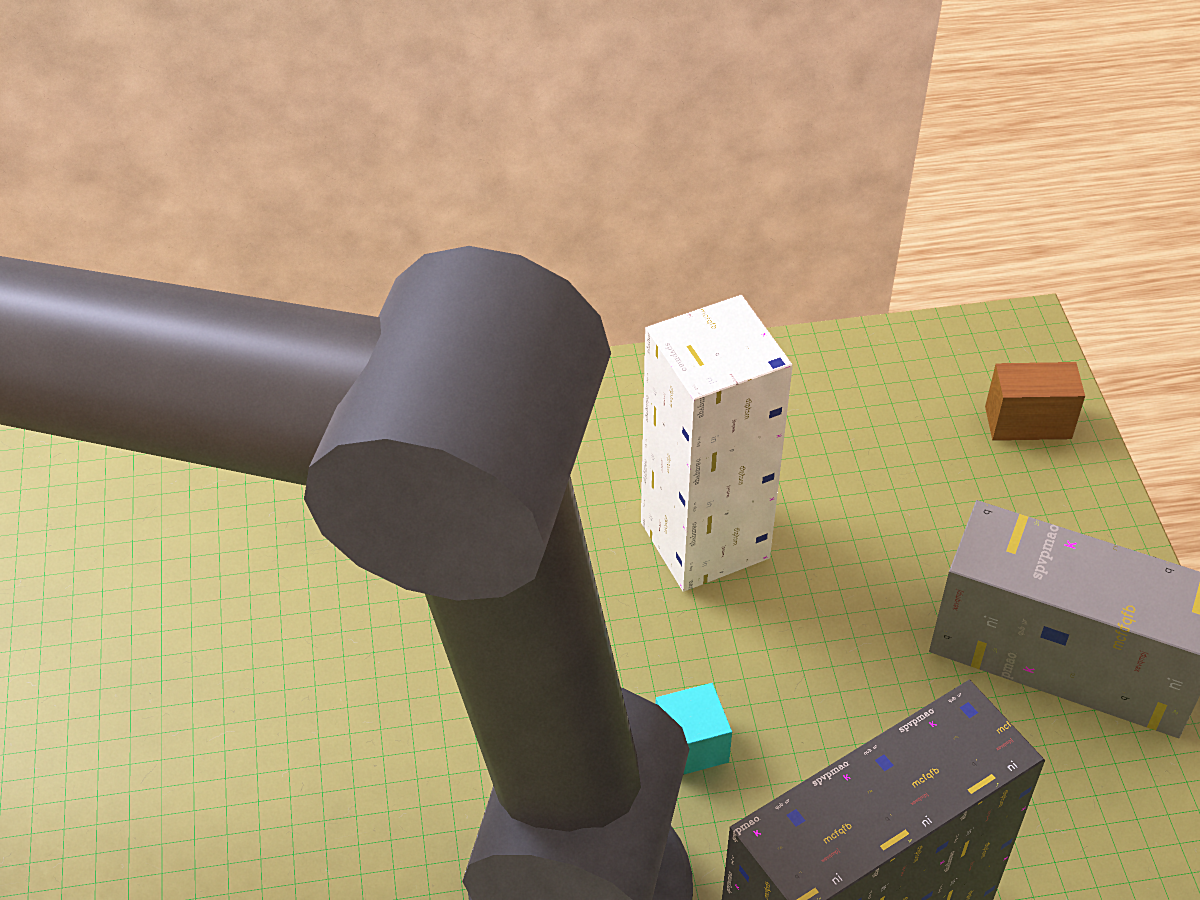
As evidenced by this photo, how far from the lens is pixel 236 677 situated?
115.9cm

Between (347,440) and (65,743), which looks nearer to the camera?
(347,440)

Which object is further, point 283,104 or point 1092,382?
point 283,104

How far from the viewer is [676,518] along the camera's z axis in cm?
116.0

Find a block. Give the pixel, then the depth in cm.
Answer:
(1034, 401), 125.6 cm

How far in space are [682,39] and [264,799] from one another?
0.813 meters

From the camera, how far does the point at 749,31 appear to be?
159.5 cm

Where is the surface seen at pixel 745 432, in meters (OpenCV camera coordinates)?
(0.090, -0.011, 1.098)

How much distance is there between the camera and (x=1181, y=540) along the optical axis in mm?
2184

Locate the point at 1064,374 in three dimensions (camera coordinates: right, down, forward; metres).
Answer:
(0.332, -0.054, 1.266)

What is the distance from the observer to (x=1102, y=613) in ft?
3.540

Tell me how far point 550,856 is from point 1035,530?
0.405 meters

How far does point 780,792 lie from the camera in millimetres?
1104

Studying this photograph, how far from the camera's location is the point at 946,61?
279.2cm

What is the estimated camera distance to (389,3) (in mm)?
1512

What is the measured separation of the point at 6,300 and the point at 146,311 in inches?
2.69

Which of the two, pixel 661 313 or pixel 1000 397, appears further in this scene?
pixel 661 313

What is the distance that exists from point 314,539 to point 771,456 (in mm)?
329
